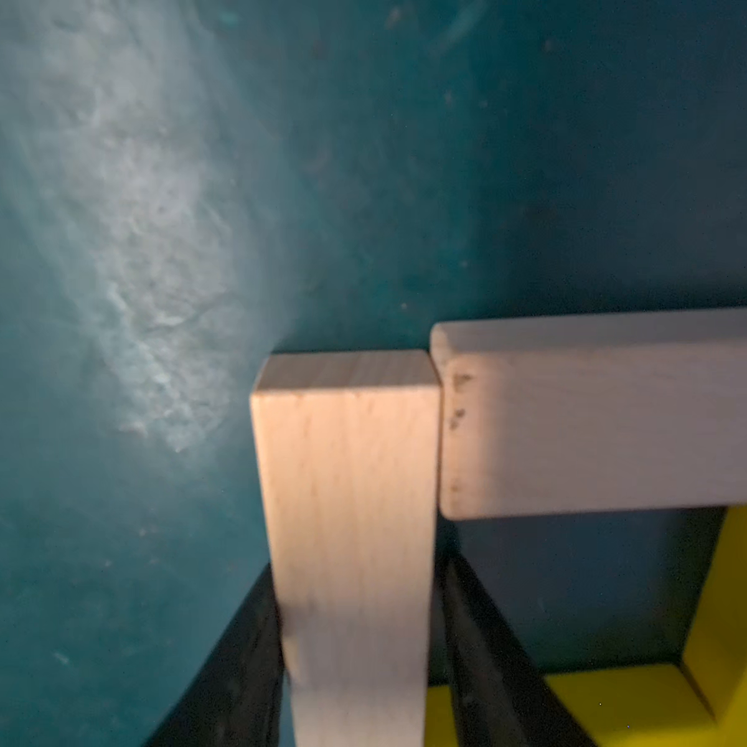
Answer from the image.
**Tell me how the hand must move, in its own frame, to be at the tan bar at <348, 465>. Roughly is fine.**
0cm to the left, 4cm up, 1cm back

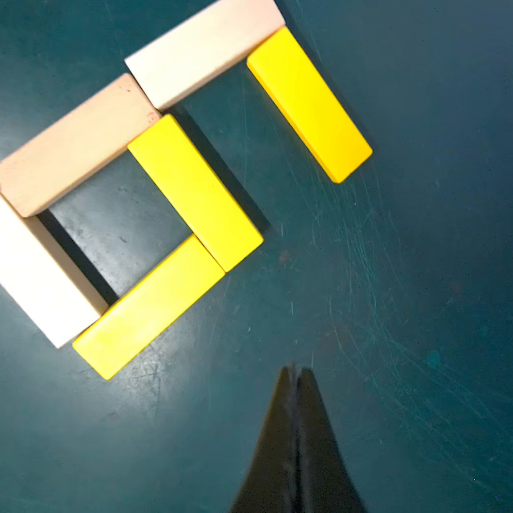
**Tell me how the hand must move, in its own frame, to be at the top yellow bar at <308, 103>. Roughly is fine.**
1cm to the right, 5cm up, 15cm forward

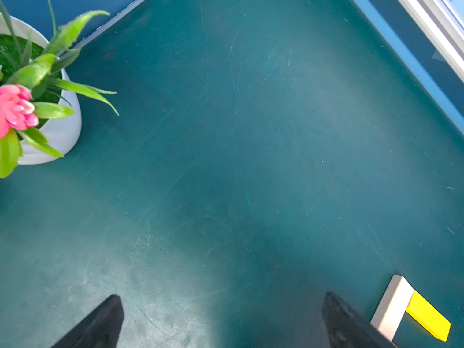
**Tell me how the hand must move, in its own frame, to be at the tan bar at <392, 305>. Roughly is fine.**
23cm to the right, 19cm down, 11cm forward

